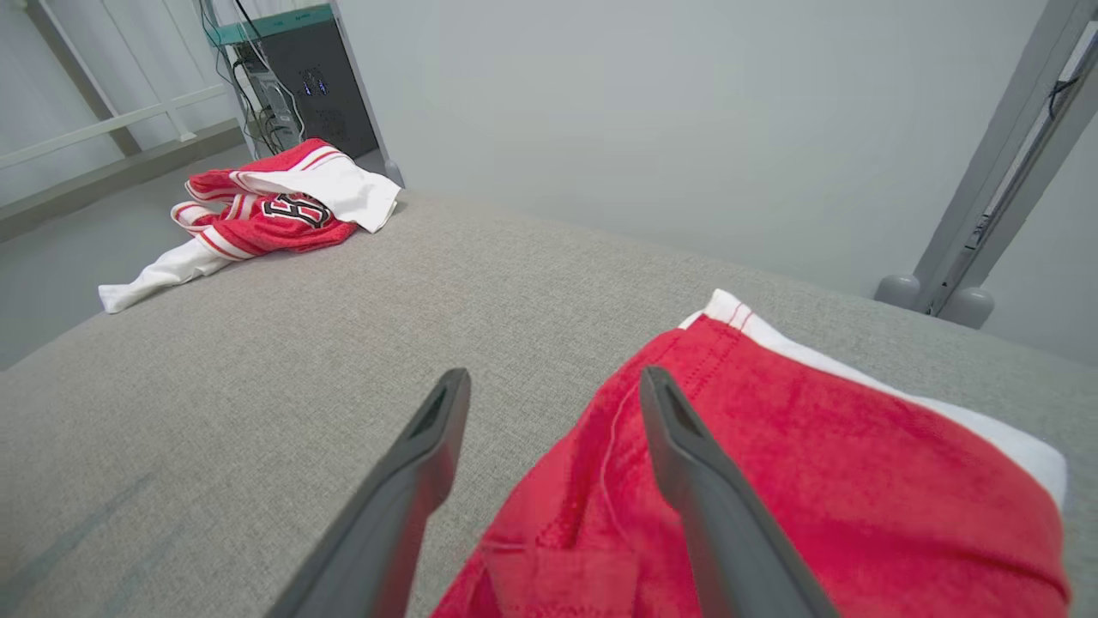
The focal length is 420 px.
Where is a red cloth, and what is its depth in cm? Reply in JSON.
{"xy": [257, 224], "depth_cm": 36.0}
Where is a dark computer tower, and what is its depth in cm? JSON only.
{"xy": [303, 50], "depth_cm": 141.9}
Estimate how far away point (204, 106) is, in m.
2.033
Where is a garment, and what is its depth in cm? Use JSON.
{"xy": [292, 202], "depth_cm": 37.8}
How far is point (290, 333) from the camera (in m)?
0.285
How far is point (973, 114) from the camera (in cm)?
36.7
